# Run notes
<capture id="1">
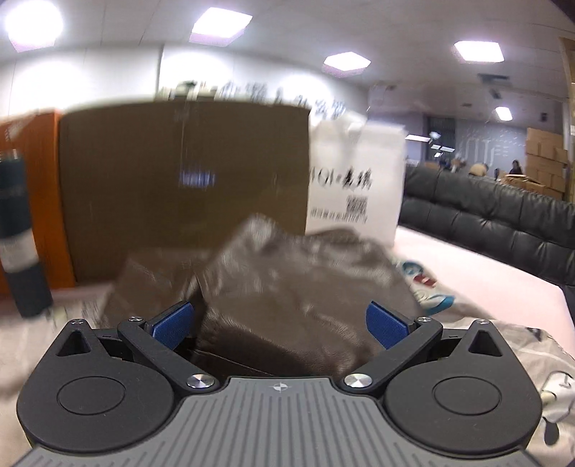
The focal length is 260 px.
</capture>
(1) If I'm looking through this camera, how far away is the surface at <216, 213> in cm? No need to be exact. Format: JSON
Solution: {"value_cm": 40}
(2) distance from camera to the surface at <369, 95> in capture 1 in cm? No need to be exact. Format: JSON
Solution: {"value_cm": 484}
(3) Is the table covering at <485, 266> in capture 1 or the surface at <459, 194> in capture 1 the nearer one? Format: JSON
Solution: {"value": "table covering at <485, 266> in capture 1"}
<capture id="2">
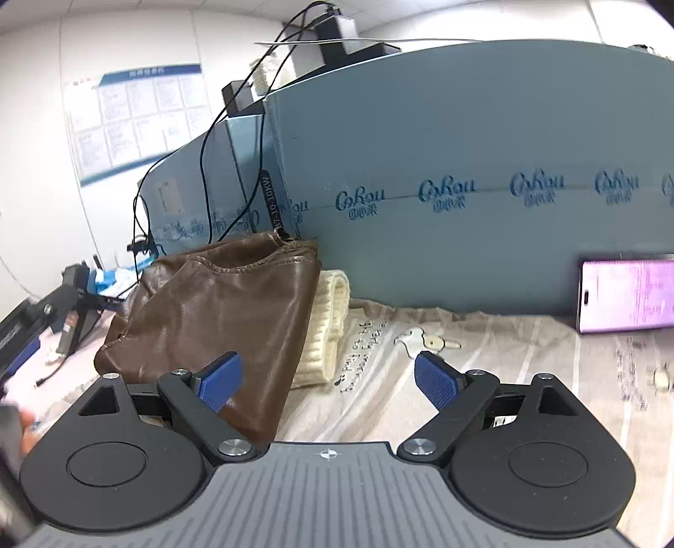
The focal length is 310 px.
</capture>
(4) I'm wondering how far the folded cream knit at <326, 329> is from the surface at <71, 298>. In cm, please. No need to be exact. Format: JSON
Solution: {"value_cm": 53}
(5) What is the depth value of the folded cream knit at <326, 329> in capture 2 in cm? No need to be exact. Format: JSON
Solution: {"value_cm": 27}
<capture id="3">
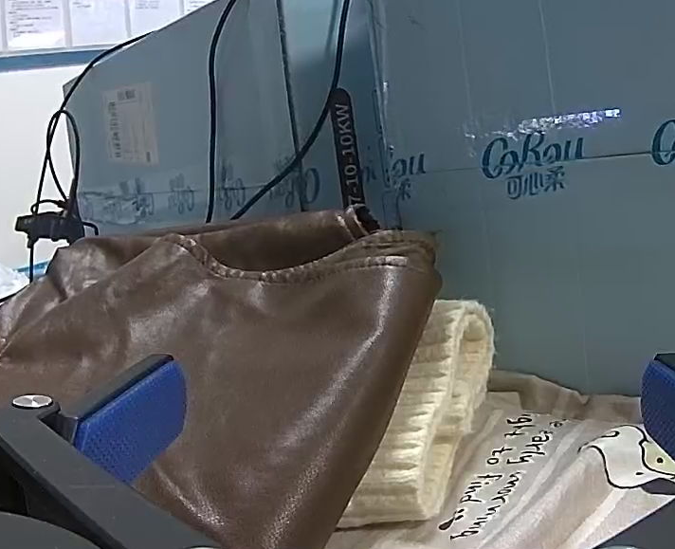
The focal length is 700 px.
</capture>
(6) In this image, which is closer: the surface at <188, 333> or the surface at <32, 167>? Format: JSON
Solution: {"value": "surface at <188, 333>"}
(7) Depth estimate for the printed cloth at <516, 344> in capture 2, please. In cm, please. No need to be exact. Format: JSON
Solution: {"value_cm": 24}
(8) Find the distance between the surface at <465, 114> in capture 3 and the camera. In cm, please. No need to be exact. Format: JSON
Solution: {"value_cm": 34}
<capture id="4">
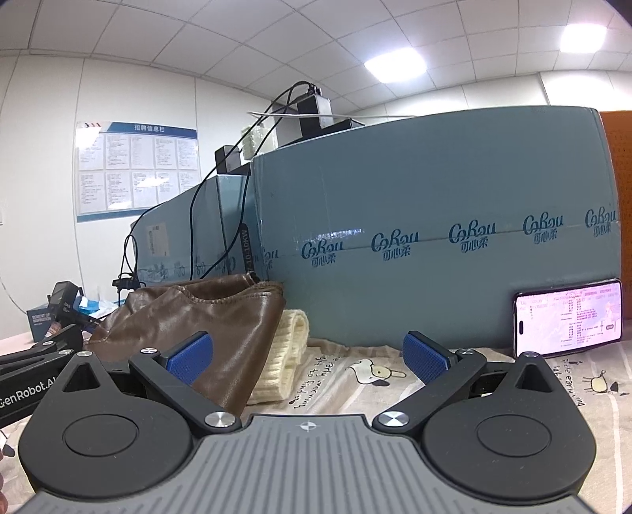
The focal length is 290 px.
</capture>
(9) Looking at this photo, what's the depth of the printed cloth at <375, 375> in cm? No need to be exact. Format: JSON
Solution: {"value_cm": 27}
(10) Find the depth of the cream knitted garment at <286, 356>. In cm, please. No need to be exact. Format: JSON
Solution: {"value_cm": 29}
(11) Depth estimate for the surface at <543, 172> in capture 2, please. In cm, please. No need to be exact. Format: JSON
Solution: {"value_cm": 21}
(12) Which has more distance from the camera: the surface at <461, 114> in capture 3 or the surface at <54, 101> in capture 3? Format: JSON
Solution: {"value": "surface at <54, 101> in capture 3"}
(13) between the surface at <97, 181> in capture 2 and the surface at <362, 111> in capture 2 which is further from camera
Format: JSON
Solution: {"value": "surface at <97, 181> in capture 2"}
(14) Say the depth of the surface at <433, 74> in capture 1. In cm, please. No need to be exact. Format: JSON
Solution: {"value_cm": 335}
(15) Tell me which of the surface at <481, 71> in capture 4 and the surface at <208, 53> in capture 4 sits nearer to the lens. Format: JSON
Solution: {"value": "surface at <208, 53> in capture 4"}
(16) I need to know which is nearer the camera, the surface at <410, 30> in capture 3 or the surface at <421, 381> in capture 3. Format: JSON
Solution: {"value": "surface at <421, 381> in capture 3"}
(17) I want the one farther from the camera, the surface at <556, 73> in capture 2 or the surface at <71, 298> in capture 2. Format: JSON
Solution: {"value": "surface at <71, 298> in capture 2"}
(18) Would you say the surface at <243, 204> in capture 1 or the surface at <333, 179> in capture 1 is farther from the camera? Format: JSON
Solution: {"value": "surface at <333, 179> in capture 1"}
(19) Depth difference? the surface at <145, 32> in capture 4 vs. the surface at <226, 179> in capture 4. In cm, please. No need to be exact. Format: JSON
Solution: {"value_cm": 107}
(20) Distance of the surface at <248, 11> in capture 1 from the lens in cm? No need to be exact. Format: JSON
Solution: {"value_cm": 227}
